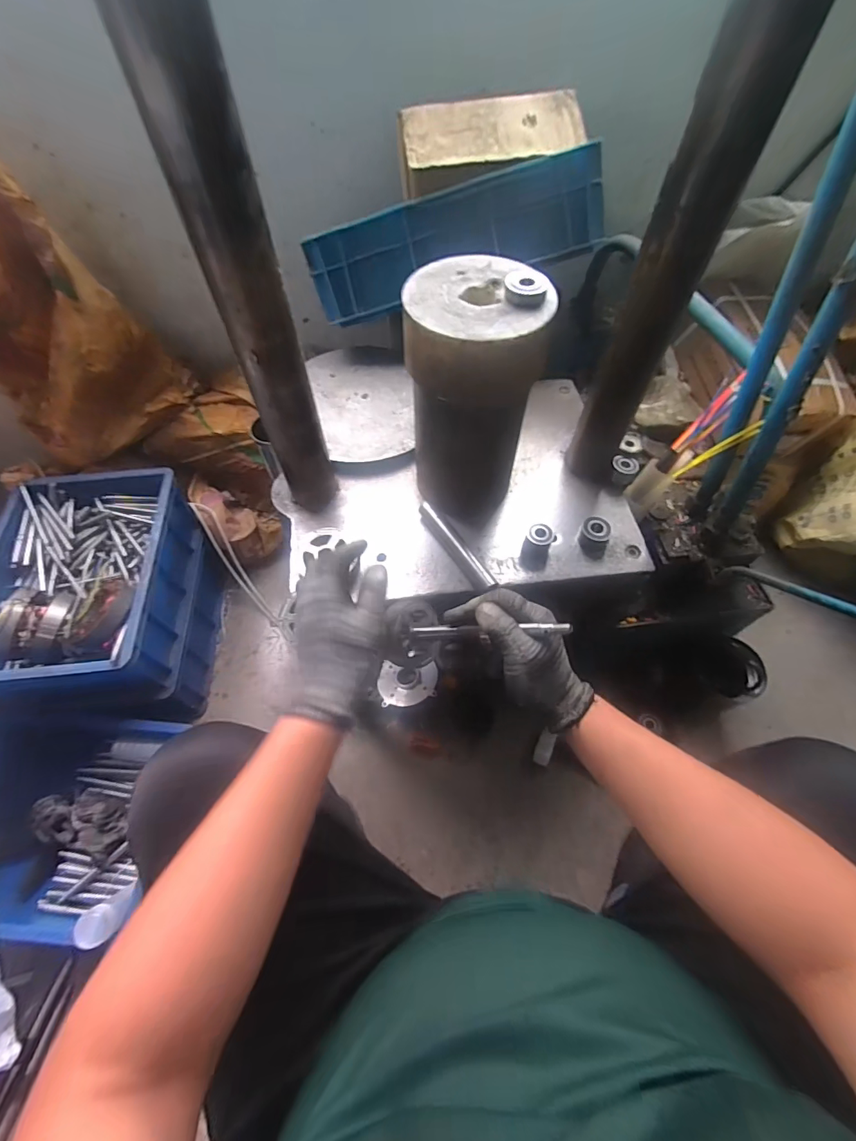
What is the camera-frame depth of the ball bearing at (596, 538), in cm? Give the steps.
Edges: (594, 516), (594, 559)
Actual span parallel to the image plane ≈ 5.6 cm
Apparent span = 559 - 516 = 43 px
Focal length ≈ 450 px
Distance from the camera = focal length × actual span / apparent span = 450 × 5.6 / 43 = 58.6 cm
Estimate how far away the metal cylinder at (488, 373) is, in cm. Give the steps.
Edges: (495, 255), (438, 509)
Actual span parallel to the image plane ≈ 29.8 cm
Apparent span = √((495 - 438)² + (509 - 255)²) = 260 px
Distance from the camera = focal length × actual span / apparent span = 450 × 29.8 / 260 = 51.6 cm
